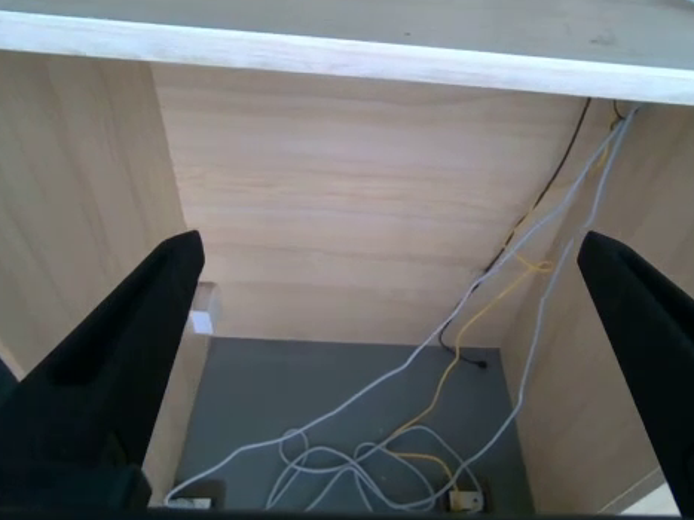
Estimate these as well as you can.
Input: What's the depth to the counter at (330, 20)?
A. 79.7 centimeters
B. 16.0 centimeters
C. 27.4 centimeters
D. 46.7 centimeters
Output: C. 27.4 centimeters
Input: What's the depth to pixel (407, 33)?
A. 257.4 centimeters
B. 56.5 centimeters
C. 26.5 centimeters
D. 120.6 centimeters
Output: C. 26.5 centimeters
Input: What's the depth to pixel (116, 15)?
A. 26.4 centimeters
B. 57.7 centimeters
Output: A. 26.4 centimeters
Input: What's the depth to pixel (283, 288)?
A. 105.2 centimeters
B. 149.1 centimeters
Output: A. 105.2 centimeters
